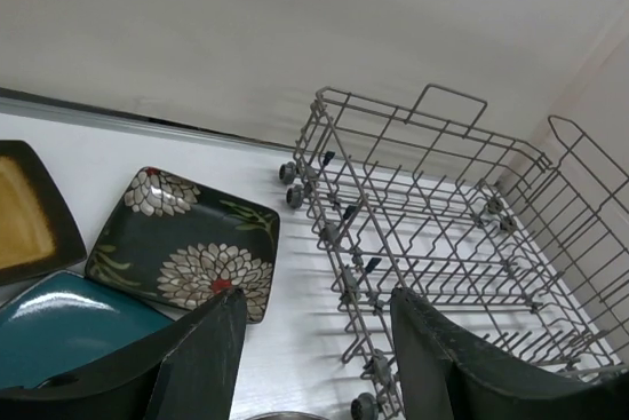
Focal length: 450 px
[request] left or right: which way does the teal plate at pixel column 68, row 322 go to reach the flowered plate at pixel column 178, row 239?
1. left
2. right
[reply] 2
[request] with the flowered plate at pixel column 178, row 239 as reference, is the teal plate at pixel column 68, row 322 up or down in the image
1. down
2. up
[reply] 1
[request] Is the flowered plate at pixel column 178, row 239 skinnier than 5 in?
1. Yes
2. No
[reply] 2
